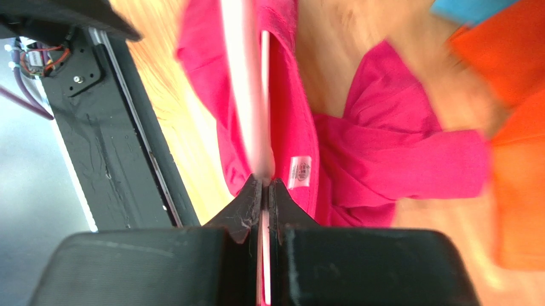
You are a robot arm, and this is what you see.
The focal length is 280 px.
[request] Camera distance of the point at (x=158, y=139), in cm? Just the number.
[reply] 38.2
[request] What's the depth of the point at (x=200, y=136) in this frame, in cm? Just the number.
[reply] 36.3
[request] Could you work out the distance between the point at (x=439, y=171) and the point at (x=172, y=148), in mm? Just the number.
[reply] 318
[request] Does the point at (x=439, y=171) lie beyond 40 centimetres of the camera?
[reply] no
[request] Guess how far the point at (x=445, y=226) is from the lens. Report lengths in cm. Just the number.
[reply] 29.8
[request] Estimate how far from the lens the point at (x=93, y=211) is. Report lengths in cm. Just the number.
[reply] 39.9
